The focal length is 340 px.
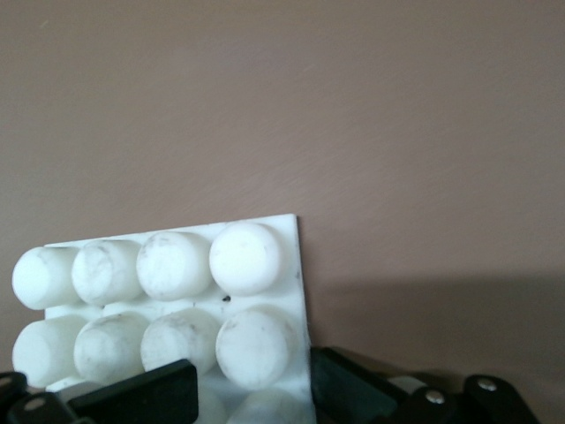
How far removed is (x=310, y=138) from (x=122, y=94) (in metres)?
0.104

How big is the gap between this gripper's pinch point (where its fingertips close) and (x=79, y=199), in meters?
0.118

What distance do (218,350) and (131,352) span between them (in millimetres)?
40

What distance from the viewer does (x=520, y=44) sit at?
12.5cm

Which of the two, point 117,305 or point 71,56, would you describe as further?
point 71,56

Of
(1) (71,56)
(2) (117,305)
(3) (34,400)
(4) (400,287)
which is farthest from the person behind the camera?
(1) (71,56)

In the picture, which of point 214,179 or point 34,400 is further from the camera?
point 214,179

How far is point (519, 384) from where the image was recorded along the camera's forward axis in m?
0.116

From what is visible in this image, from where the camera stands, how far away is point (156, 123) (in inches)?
6.56

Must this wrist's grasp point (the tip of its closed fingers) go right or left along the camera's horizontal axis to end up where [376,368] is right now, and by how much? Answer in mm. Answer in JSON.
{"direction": "right", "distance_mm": 46}

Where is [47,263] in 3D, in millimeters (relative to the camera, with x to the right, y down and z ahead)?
(-103, 22, 147)

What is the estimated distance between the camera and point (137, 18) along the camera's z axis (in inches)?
6.92

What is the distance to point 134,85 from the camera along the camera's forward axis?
0.566 ft

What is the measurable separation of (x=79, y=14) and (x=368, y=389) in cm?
23.2

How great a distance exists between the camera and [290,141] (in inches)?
5.76

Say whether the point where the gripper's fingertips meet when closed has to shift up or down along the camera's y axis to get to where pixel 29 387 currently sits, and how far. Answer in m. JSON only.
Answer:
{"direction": "down", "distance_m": 0.021}

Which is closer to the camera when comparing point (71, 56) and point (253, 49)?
point (253, 49)

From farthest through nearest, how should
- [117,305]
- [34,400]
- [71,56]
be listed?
1. [71,56]
2. [117,305]
3. [34,400]

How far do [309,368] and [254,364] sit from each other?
0.080 feet

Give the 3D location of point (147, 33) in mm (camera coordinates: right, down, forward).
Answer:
(-70, -92, 173)

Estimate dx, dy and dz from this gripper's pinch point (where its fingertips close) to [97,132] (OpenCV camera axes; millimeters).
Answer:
(-87, -102, 13)

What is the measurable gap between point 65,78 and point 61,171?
0.173 ft

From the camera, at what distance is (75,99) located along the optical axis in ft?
0.602

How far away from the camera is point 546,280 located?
0.116 m

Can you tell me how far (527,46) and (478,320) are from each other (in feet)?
0.332

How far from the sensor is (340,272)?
136 mm

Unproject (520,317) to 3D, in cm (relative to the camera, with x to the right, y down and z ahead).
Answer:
(8.2, 3.6, 11.8)
